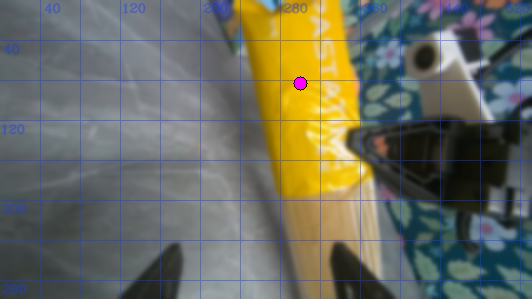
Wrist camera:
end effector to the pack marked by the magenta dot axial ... 10.0 centimeters.
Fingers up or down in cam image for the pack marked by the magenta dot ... Up.
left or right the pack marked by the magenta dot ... Right.
